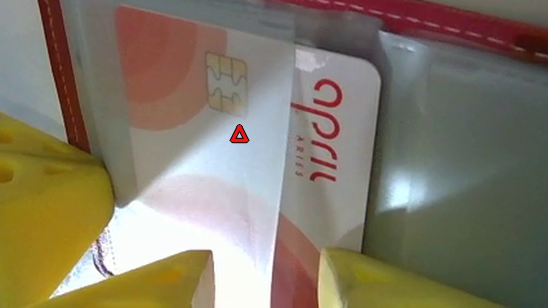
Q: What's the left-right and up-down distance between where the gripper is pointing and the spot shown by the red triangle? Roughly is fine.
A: 1 centimetre left; 2 centimetres up
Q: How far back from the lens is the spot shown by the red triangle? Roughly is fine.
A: 10 centimetres
